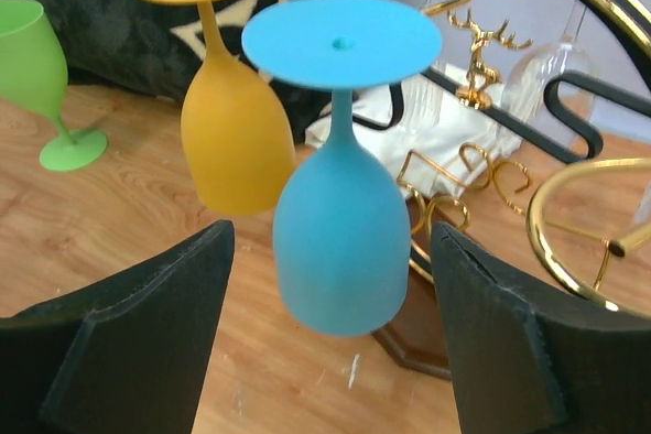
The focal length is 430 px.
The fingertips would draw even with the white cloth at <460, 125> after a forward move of 30.1 centimetres.
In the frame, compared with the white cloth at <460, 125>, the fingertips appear lower.
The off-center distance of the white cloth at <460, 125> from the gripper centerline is 14.1 centimetres to the right.
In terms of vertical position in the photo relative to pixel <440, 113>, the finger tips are further down.
